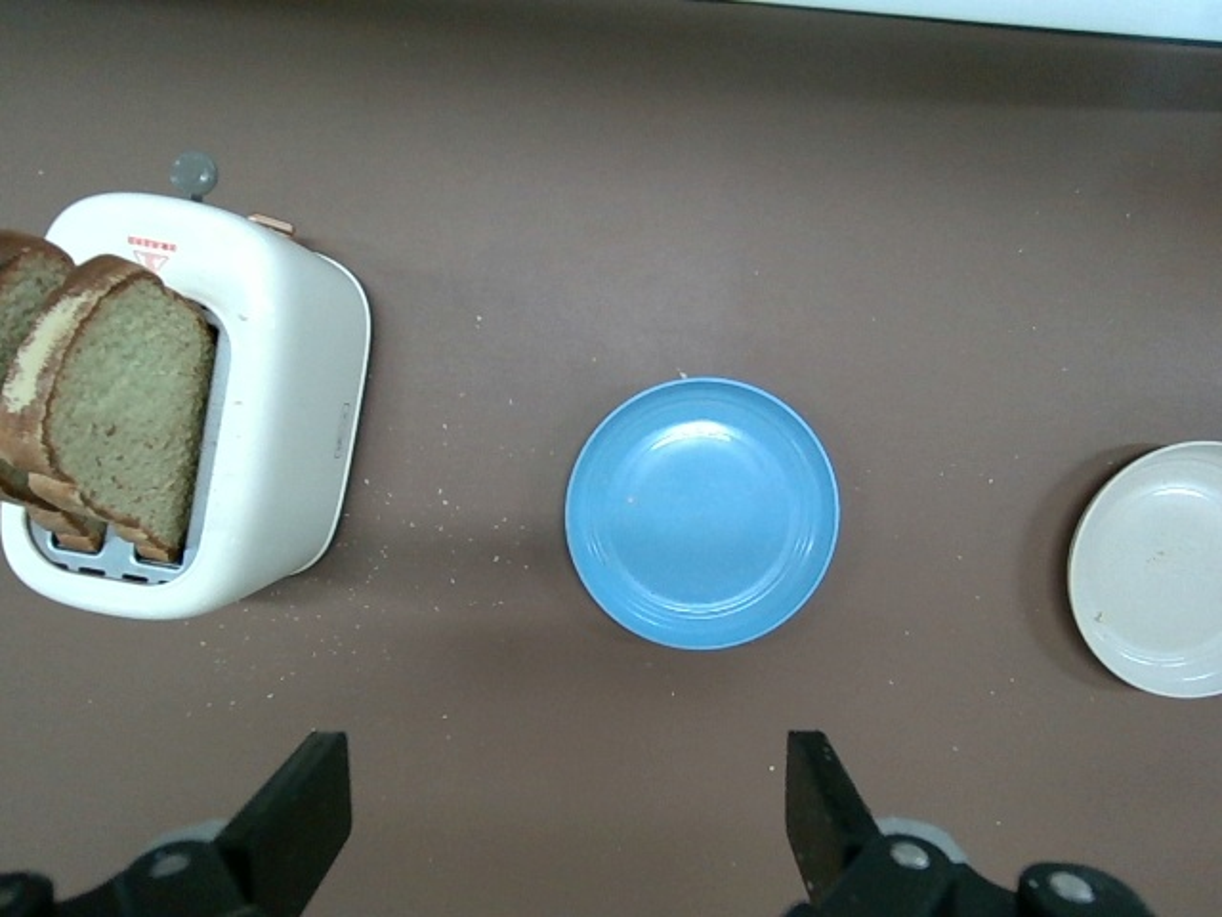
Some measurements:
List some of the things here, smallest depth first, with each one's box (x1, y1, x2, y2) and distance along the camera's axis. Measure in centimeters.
- bread slice: [0, 231, 105, 552]; 31.5 cm
- bread slice: [0, 256, 216, 562]; 31.5 cm
- white toaster: [0, 193, 370, 619]; 39.8 cm
- blue plate: [565, 378, 840, 650]; 55.1 cm
- white plate: [1069, 441, 1222, 697]; 57.0 cm

